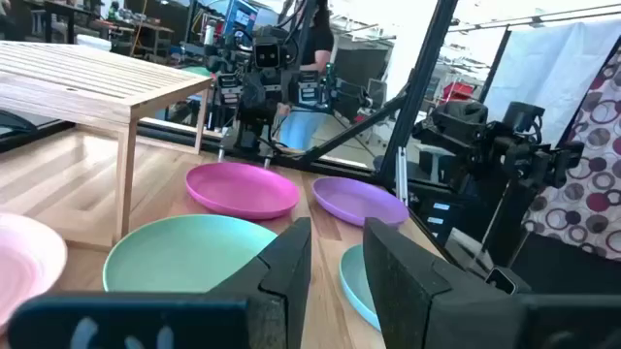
Operator: Find the distance between the point at (x=493, y=259) and the camera. I need it in millimetres. Format: JSON
Robot: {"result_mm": 2336}
Operator: the camera and the point at (x=85, y=202) more than 900 mm apart? Format: JSON
Robot: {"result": false}
Operator: Distance of the point at (x=460, y=57) from the lens in millimetres? Format: JSON
Robot: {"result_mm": 3314}
Operator: What's the depth of the point at (x=342, y=135) in this frame in millimetres? Format: JSON
Robot: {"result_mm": 763}
Operator: Depth to the point at (x=164, y=99), please. I need it in millimetres. Format: JSON
Robot: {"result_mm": 387}
